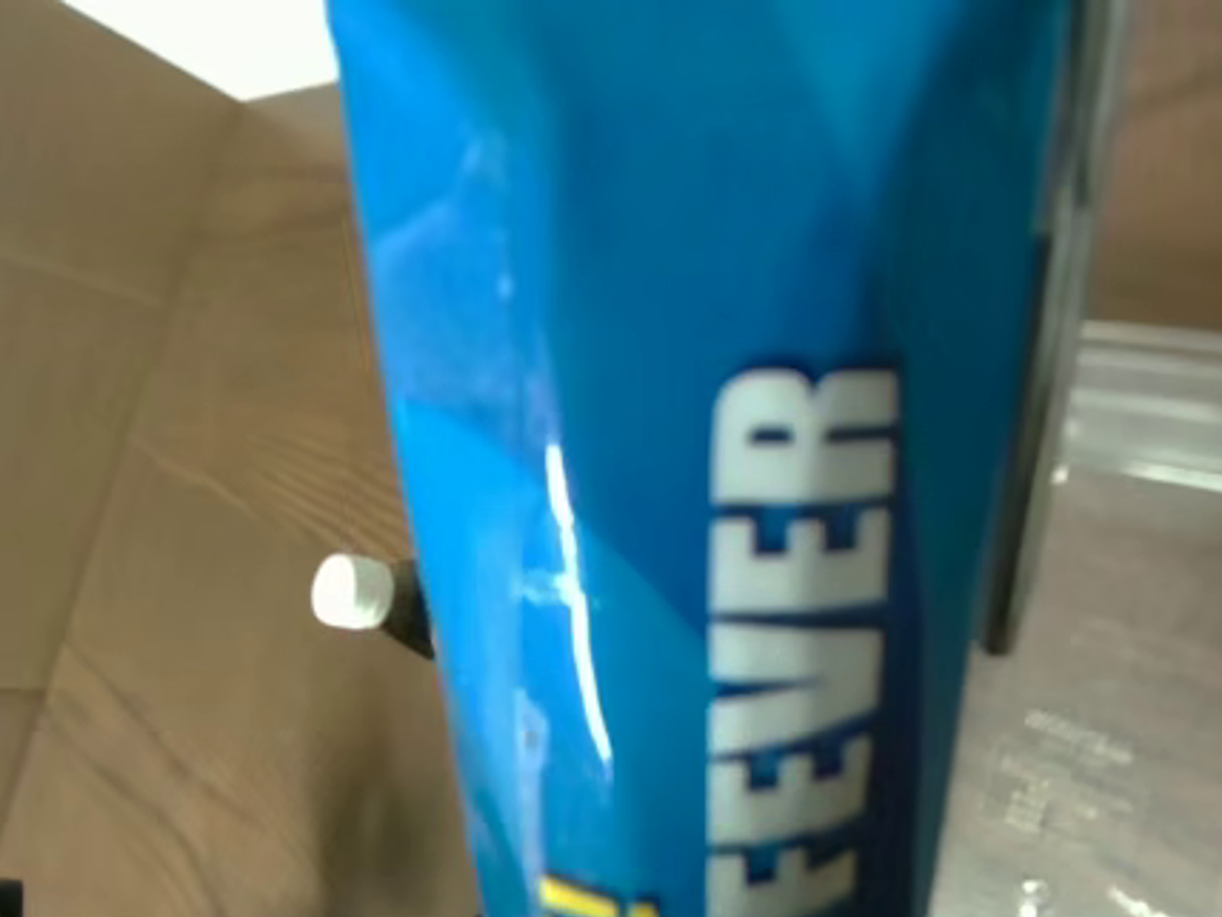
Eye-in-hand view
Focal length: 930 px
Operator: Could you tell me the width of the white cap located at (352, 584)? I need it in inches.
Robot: 1.3 inches
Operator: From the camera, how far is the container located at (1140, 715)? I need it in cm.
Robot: 29.2 centimetres
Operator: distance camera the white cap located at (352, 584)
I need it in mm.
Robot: 387 millimetres
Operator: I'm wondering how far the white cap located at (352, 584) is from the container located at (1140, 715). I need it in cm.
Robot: 30.2 centimetres
